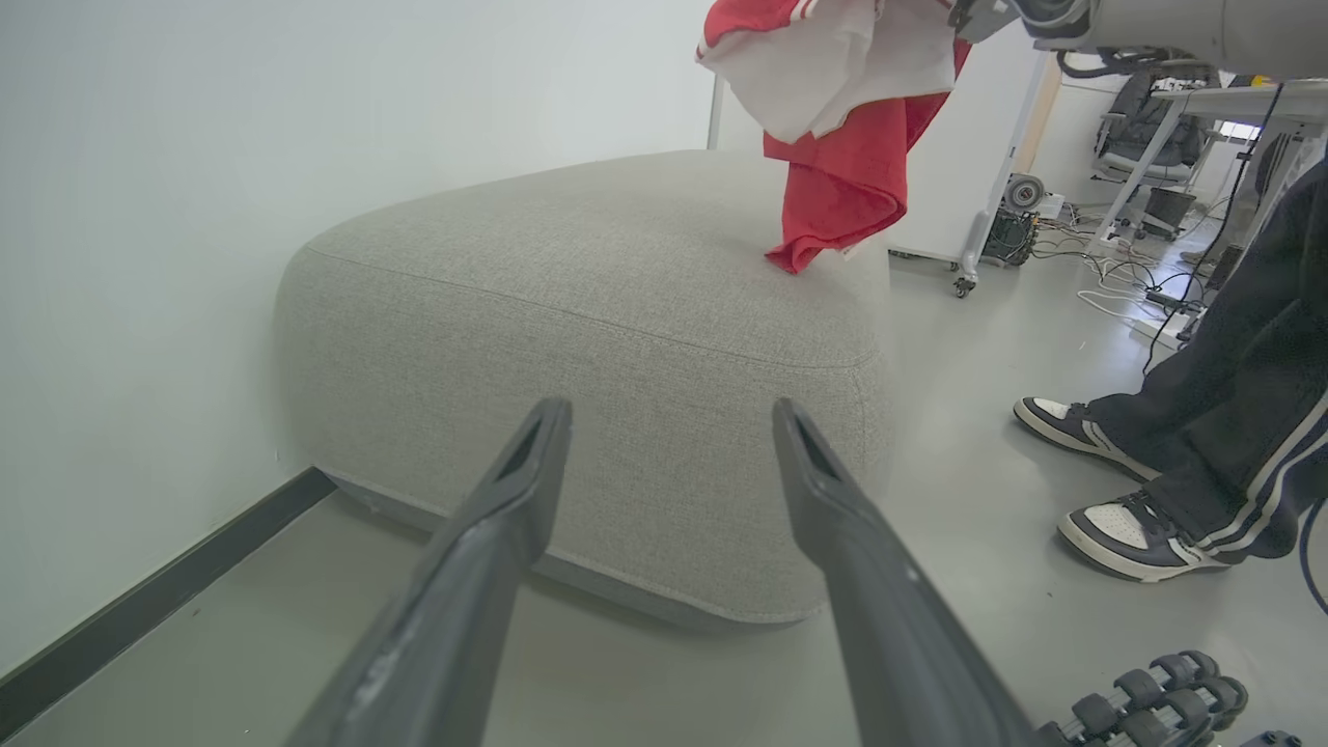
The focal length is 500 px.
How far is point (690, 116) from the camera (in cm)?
130.5
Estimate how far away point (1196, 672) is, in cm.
30.8
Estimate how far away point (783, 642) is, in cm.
50.0
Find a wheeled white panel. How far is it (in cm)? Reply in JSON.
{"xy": [987, 208], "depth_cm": 149.8}
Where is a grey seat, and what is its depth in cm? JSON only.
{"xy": [580, 270], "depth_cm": 38.2}
